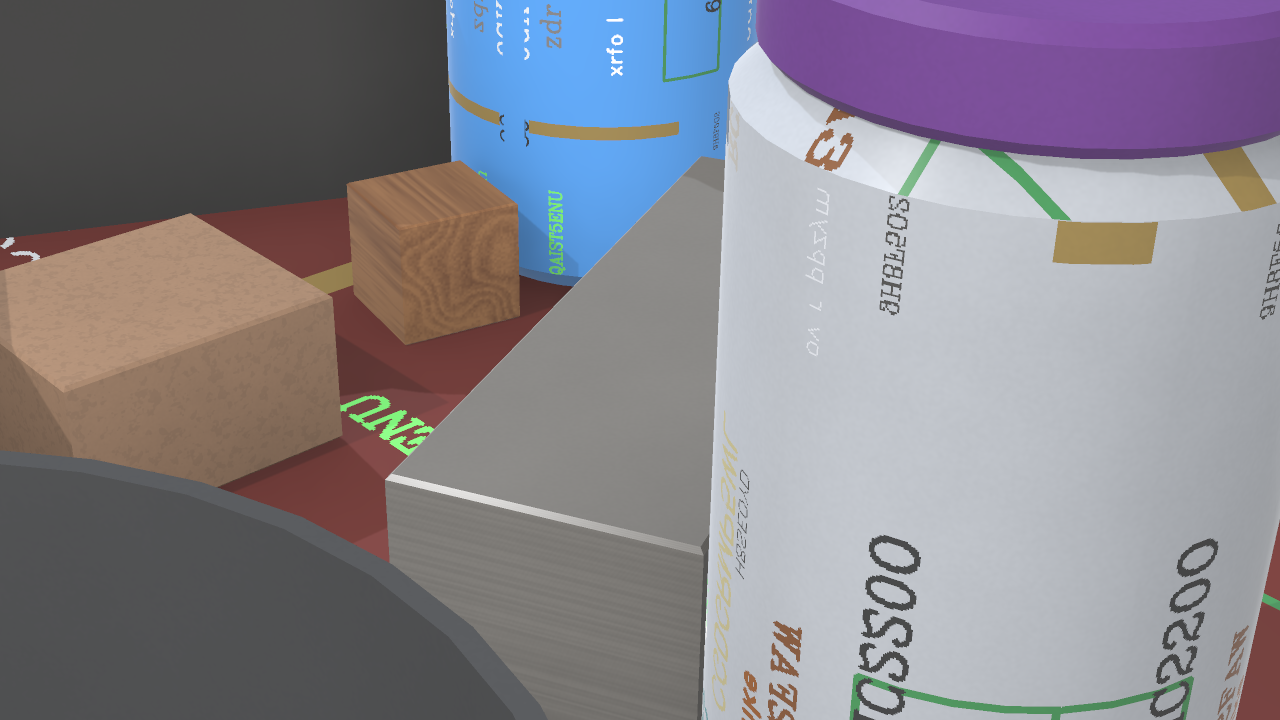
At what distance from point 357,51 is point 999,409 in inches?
13.27

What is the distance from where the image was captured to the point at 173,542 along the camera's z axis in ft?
0.715

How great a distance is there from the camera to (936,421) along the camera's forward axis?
20.8 cm

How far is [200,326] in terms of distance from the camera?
14.84 inches

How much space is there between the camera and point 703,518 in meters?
0.284

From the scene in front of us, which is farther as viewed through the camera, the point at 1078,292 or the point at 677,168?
the point at 677,168

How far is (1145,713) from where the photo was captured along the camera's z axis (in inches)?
8.98

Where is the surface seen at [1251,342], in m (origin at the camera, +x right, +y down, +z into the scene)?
(0.069, -0.002, 0.206)

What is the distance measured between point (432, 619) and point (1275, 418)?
0.102 m

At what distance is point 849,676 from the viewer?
0.230 meters

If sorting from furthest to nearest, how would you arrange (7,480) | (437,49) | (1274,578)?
(437,49) → (1274,578) → (7,480)

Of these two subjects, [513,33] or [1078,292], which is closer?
[1078,292]

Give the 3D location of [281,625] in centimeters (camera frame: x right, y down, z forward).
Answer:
(-4.2, 3.1, 21.5)

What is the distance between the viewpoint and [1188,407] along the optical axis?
0.206 metres

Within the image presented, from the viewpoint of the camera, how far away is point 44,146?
0.490 metres

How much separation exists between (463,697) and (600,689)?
0.108 m

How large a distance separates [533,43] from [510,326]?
7.0cm
